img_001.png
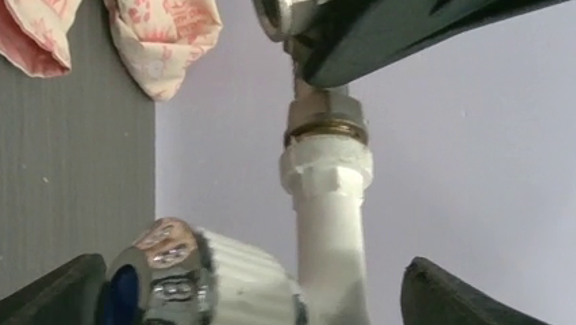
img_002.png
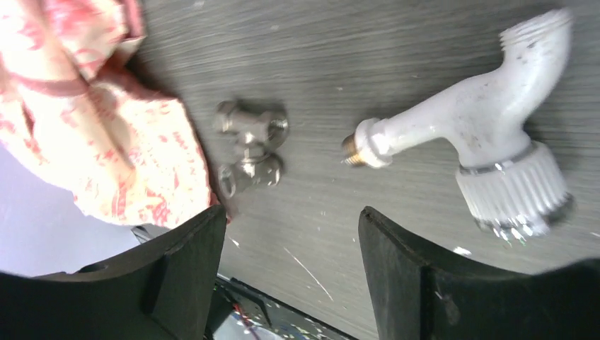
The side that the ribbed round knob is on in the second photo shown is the right.
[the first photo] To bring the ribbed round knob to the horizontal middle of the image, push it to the right.
